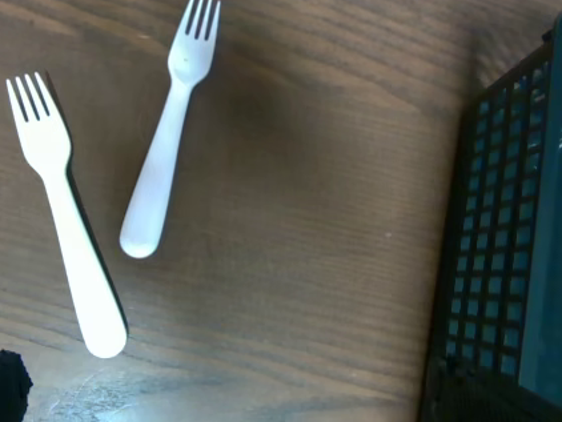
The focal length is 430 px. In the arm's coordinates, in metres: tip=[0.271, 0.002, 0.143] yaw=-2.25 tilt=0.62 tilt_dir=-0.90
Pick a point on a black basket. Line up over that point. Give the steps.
Black basket: pixel (538, 282)
Spot straight below the gripper: (181, 320)
Error right in the image ~ 0.150 m
Error up in the image ~ 0.021 m
Image right, in the arm's axes = (cos(yaw), sin(yaw)) = (cos(-2.25), sin(-2.25)) = (-0.628, -0.778)
Image up, in the arm's axes = (-sin(yaw), cos(yaw)) = (0.778, -0.628)
Move = error right * image right + error up * image up = 0.150 * (-0.628, -0.778) + 0.021 * (0.778, -0.628) = (-0.078, -0.130) m
New position = tip + move = (0.271, 0.002) + (-0.078, -0.130) = (0.193, -0.128) m
Length of the move = sqrt((-0.078)**2 + (-0.130)**2) = 0.152 m
Lined up before moving (within 0.02 m)? 0.152 >= 0.02, so no
